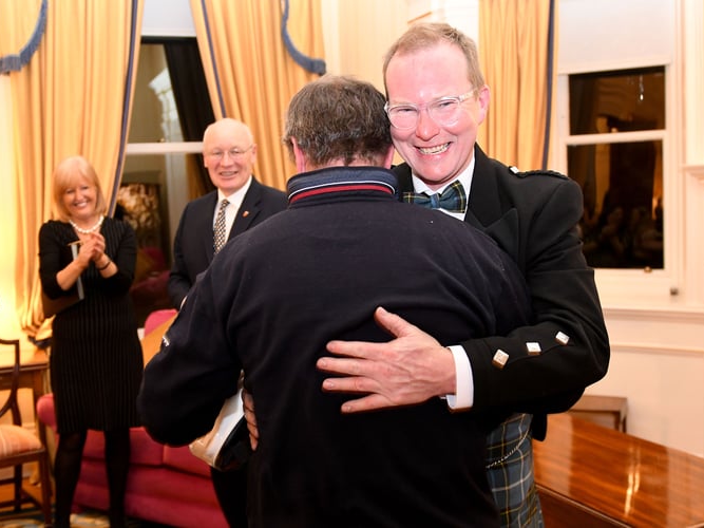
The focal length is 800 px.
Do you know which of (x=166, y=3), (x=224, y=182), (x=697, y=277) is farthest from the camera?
(x=166, y=3)

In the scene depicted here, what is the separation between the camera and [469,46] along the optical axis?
1574mm

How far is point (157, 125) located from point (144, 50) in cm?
51

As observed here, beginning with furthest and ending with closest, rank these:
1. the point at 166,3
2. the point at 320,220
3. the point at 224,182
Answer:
1. the point at 166,3
2. the point at 224,182
3. the point at 320,220

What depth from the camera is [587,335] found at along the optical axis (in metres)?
1.44

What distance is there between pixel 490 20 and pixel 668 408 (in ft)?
8.10

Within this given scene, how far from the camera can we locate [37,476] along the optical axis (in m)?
4.77

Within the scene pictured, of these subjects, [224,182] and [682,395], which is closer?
[224,182]

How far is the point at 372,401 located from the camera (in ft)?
4.27

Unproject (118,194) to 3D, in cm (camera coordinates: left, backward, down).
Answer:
(159, -545, -47)

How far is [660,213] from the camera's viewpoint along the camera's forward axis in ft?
15.8

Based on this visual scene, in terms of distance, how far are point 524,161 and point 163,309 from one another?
2.55m

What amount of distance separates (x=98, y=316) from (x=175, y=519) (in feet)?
3.49

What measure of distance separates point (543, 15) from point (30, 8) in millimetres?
3044

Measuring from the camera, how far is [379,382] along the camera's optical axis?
1300 millimetres

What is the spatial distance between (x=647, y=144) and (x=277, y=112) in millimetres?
2342

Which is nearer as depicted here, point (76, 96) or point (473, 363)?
point (473, 363)

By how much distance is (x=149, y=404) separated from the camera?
141 centimetres

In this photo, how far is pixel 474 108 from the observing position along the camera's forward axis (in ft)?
5.18

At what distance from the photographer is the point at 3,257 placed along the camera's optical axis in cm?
491

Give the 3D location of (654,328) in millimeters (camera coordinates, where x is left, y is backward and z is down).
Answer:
(-1730, -4624, 371)

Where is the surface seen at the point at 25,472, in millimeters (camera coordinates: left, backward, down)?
(2009, -4927, 1284)

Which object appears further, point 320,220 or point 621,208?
point 621,208
